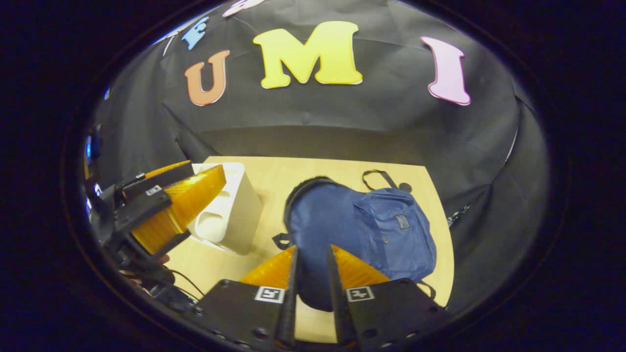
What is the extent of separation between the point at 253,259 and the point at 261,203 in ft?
0.781

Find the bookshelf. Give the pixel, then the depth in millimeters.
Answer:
(229, 214), 328 millimeters

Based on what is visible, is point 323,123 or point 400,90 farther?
point 323,123

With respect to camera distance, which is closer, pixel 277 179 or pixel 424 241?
pixel 424 241

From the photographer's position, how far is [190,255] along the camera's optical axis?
0.403m

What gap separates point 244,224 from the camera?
1.332ft

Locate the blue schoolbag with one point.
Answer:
(372,229)

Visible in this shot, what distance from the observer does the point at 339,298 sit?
0.217 feet

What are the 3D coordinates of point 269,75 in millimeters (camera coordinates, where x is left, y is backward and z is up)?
(159, -448, 503)

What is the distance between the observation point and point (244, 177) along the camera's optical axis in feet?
1.344

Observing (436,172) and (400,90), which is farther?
(436,172)

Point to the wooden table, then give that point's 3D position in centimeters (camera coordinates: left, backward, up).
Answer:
[274,176], at (15.3, -66.5, 7.1)

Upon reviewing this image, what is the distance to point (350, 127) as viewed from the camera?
55.5 cm

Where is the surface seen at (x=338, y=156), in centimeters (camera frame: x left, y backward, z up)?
(-12.3, -69.0, 17.5)

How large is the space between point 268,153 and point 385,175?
569 mm

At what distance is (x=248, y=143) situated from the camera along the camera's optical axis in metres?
0.750

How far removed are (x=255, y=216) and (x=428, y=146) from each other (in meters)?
0.728

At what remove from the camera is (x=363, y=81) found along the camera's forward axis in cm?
40.0

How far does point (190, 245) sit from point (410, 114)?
96.9 centimetres

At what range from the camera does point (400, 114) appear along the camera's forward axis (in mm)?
452
